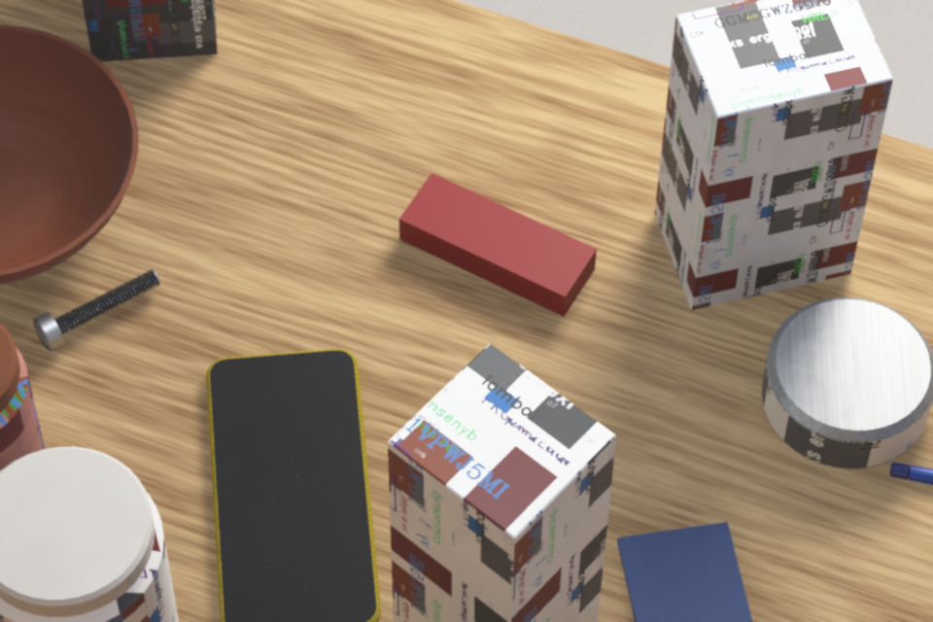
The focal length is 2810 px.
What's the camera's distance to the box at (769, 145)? Approximately 1.35 m.
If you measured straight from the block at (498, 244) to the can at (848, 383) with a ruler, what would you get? Approximately 0.20 m.
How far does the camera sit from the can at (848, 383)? Approximately 1.39 m.
